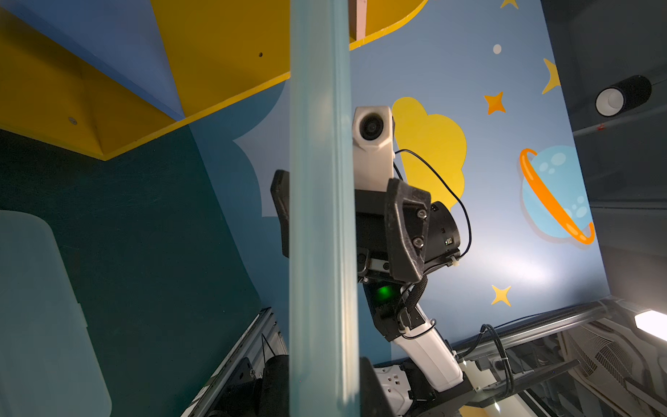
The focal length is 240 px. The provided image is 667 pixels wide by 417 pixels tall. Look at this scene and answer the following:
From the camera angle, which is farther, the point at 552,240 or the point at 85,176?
the point at 552,240

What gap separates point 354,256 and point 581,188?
910 millimetres

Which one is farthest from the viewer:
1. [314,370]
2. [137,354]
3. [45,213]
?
[137,354]

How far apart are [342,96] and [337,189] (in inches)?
1.14

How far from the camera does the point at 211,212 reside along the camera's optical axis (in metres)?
0.604

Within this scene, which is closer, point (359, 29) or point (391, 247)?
point (391, 247)

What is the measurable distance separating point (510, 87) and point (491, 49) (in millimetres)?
104

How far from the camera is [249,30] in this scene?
0.344m

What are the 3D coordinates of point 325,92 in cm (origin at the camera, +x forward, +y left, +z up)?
(8.0, 0.3, 3.4)

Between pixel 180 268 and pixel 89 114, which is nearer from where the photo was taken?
pixel 89 114

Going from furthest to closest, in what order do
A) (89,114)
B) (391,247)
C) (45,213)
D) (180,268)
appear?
(180,268), (89,114), (45,213), (391,247)

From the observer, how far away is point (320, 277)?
7.1 cm

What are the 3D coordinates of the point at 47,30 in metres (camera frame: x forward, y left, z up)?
(0.195, 0.220, 0.128)

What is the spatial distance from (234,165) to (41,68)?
1.282ft

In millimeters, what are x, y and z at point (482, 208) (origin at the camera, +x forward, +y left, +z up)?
(694, -420, -2)

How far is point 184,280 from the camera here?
1.425ft

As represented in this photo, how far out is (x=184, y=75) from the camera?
0.347 m

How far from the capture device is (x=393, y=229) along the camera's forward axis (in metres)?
0.138

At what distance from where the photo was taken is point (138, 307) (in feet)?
1.092

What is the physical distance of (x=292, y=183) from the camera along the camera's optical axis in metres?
0.078

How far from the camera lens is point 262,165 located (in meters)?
0.700

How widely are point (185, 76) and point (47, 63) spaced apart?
159mm

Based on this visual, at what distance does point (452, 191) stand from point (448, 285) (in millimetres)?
257
